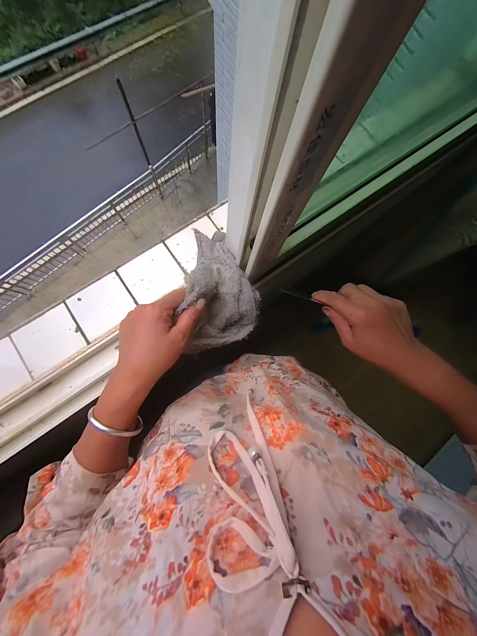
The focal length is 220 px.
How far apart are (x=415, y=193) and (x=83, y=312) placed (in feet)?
3.074

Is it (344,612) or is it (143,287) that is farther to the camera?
(143,287)

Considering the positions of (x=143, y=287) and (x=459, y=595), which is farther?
(x=143, y=287)

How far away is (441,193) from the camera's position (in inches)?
24.80

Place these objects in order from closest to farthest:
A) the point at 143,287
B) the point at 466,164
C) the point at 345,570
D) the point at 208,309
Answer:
the point at 345,570
the point at 208,309
the point at 143,287
the point at 466,164

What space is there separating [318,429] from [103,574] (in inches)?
7.41

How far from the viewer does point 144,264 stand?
405 millimetres

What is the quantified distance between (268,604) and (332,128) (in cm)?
27.0

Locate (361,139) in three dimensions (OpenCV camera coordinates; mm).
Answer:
(264, -382, 473)

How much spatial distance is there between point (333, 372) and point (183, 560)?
1.281 meters

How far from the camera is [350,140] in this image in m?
0.472

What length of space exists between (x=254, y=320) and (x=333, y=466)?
20.7cm

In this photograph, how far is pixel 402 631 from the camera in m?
0.111

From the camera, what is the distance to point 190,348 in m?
0.332

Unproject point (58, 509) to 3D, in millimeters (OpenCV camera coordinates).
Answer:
(-194, 206, 238)

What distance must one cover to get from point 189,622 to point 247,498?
6.6cm

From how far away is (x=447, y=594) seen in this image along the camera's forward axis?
0.127 meters

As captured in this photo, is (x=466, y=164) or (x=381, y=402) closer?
(x=466, y=164)

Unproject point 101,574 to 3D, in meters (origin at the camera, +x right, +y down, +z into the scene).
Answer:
(-0.094, 0.176, 0.152)

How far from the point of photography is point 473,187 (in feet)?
1.919

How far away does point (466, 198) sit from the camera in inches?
24.04

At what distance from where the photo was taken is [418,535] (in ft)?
0.499

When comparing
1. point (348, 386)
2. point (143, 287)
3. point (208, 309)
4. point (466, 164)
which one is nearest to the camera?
point (208, 309)
